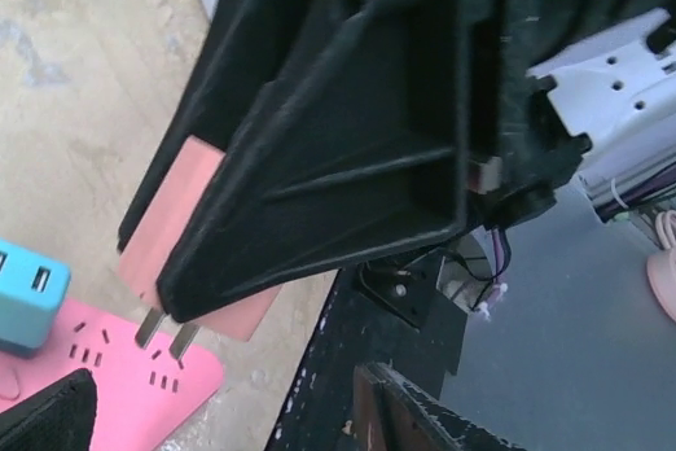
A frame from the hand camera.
On the screen, to get to the teal charger, which vertical direction does the pink socket strip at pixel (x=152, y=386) need to take?
a. up
b. down
a
which way from the gripper is the teal charger in the image, left or right?
a. left
b. right
a
With the pink socket strip as the reference, is the teal charger to its left or right in the image?
a. right
b. left
b
